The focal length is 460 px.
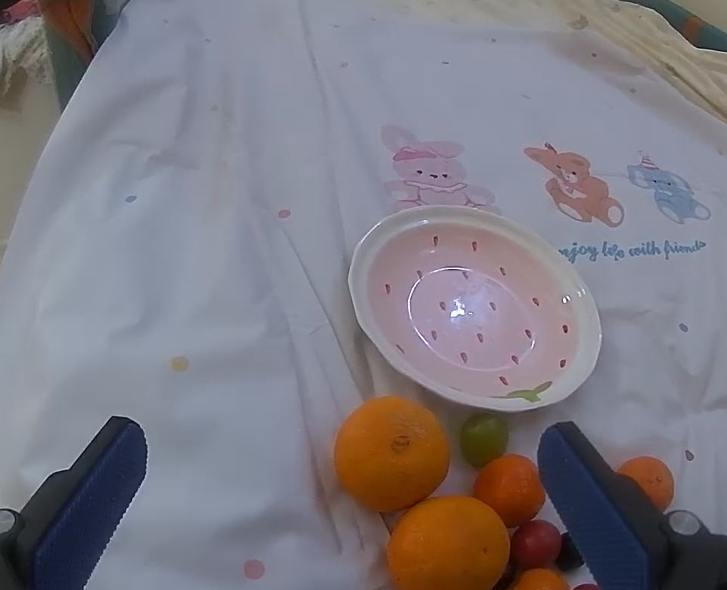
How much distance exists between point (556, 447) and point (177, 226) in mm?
321

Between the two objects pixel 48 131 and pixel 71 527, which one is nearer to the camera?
pixel 71 527

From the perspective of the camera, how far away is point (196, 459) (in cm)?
22.6

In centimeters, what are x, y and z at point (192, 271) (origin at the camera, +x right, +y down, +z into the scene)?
(-12.1, -1.6, 31.2)

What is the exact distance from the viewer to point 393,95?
54.4 cm

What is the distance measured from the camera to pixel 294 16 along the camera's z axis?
0.61 meters

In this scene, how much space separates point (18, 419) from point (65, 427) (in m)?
0.04

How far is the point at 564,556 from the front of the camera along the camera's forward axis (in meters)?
0.22

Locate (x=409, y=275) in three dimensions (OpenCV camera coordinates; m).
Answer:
(0.037, -0.016, 0.370)

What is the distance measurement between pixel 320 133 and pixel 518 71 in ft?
1.35

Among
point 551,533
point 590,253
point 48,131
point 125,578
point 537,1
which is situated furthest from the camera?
point 537,1

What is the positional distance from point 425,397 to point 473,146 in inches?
12.65

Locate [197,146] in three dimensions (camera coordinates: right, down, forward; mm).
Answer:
(-160, -145, 414)

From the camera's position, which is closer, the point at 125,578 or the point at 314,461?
the point at 125,578

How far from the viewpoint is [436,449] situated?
23.1 centimetres

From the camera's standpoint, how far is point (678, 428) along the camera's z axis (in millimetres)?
291

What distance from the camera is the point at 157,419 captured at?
0.770ft

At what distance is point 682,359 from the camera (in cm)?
33.6

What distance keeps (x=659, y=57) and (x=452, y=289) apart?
3.102 ft

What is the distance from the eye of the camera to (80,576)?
0.210 feet

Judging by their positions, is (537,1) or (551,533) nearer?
(551,533)

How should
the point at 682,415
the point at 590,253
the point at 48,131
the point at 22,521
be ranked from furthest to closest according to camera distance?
the point at 48,131 > the point at 590,253 > the point at 682,415 > the point at 22,521

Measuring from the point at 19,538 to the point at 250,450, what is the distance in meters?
0.19
